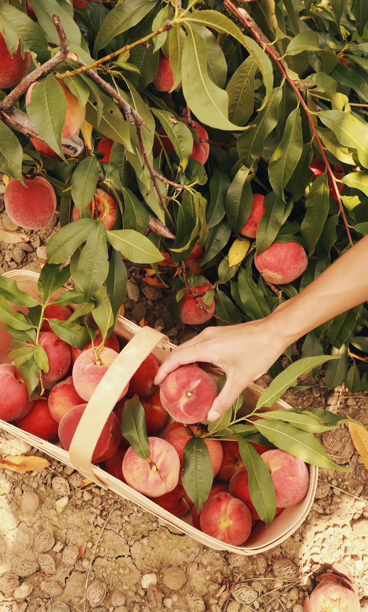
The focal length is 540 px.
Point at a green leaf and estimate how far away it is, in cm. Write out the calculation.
Pixel: (296, 443)
Edge pixels: (254, 421), (347, 470)
Size in pixels = sqrt((347 - 254)**2 + (470 - 421)**2) = 105 px
True size ~ 12.6 cm
Distance from the camera = focal length * true size / size in pixels = 540 * 12.6 / 105 = 64.8 cm
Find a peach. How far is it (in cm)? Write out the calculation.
Pixel: (188, 393)
Edge pixels: (180, 420), (197, 366)
Size in pixels = sqrt((197 - 180)**2 + (420 - 366)**2) = 57 px
True size ~ 7.0 cm
Distance from the camera = focal length * true size / size in pixels = 540 * 7.0 / 57 = 66.3 cm
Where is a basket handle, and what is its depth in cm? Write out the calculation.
Pixel: (109, 399)
Edge pixels: (75, 467), (147, 326)
Size in pixels = sqrt((147 - 75)**2 + (467 - 326)**2) = 158 px
True size ~ 18.5 cm
Distance from the camera = focal length * true size / size in pixels = 540 * 18.5 / 158 = 63.2 cm
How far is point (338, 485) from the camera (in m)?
0.904
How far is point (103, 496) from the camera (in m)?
0.850
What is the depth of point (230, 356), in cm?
63.1
